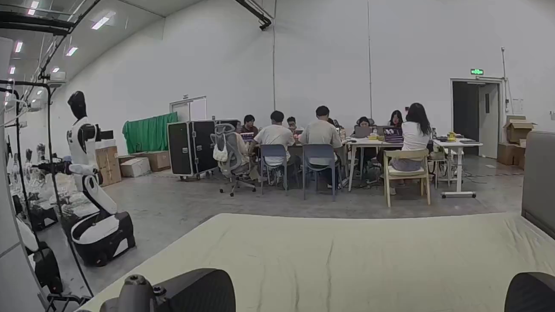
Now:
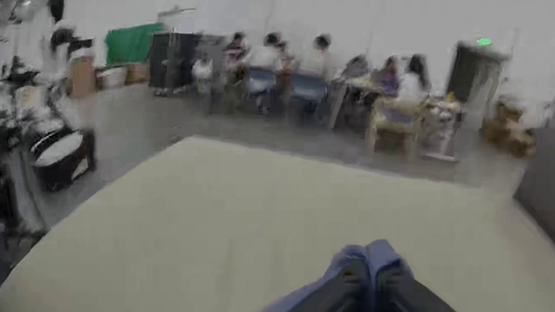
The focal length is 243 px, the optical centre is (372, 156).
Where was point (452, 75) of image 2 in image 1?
[454, 112]
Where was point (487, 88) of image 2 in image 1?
[494, 115]
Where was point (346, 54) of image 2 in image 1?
[352, 117]
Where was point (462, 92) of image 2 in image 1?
[472, 125]
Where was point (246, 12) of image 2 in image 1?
[250, 95]
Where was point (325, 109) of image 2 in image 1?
[341, 173]
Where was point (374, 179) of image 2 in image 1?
[382, 226]
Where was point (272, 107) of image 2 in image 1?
[291, 179]
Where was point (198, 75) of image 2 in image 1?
[218, 158]
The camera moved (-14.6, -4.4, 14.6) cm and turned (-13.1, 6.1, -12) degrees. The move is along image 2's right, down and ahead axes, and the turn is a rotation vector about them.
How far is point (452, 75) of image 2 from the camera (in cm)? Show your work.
Match in image 1: (454, 112)
Lens distortion: too large to triangulate
Depth by eye: about 644.9 cm
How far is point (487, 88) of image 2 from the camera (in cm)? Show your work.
Match in image 1: (494, 115)
Lens distortion: too large to triangulate
Depth by eye: about 614.4 cm
